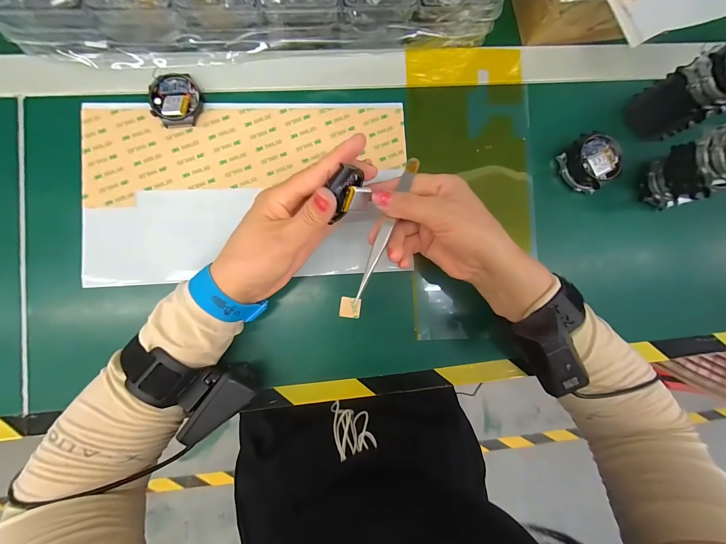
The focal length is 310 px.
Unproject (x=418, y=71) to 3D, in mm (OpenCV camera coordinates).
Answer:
(60, -218, 337)

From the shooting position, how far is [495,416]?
1046mm

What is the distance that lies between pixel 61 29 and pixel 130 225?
175 millimetres

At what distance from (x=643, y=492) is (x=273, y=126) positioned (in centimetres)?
42.5

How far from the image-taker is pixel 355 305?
0.238 meters

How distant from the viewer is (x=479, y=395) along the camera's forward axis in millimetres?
1061

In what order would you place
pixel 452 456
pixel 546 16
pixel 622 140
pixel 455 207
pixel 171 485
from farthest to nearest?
pixel 171 485 > pixel 452 456 > pixel 622 140 > pixel 546 16 > pixel 455 207

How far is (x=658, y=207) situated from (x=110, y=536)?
1.768 ft

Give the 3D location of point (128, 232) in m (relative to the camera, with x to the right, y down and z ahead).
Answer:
(-0.215, -0.036, 0.283)

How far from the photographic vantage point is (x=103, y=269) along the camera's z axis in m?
0.278

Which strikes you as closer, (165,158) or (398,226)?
(398,226)

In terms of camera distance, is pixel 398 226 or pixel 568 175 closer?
pixel 398 226

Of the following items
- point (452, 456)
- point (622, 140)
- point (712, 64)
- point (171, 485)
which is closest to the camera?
point (712, 64)

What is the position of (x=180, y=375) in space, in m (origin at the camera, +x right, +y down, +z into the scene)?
(-0.131, 0.074, 0.222)

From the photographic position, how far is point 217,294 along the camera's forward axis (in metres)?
0.214

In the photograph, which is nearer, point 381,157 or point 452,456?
point 381,157

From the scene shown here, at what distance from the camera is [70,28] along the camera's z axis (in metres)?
0.268

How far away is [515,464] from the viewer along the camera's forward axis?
3.298 feet

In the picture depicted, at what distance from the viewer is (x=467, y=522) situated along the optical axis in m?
0.337

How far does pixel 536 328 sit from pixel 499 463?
1.061 meters

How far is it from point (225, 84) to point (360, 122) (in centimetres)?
13.7

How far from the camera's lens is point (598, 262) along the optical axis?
1.039ft

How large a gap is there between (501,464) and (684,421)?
947 mm
